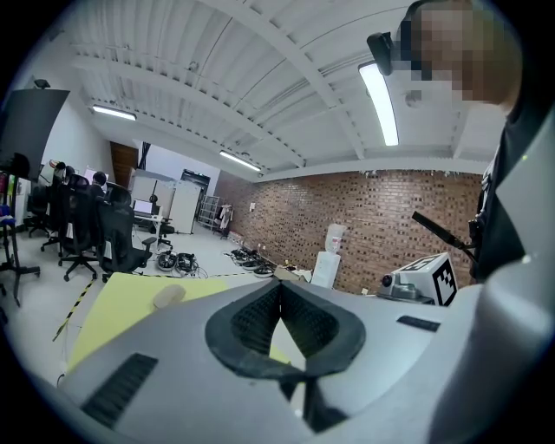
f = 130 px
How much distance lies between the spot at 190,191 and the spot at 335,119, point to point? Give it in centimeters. 473.7cm.
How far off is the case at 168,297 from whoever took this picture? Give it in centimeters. 36.5cm.
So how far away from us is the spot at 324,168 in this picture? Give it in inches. 108.3in.
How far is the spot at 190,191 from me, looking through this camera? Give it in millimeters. 4119mm.
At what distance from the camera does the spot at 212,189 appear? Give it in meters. 7.596m.
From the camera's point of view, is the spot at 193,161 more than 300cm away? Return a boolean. True
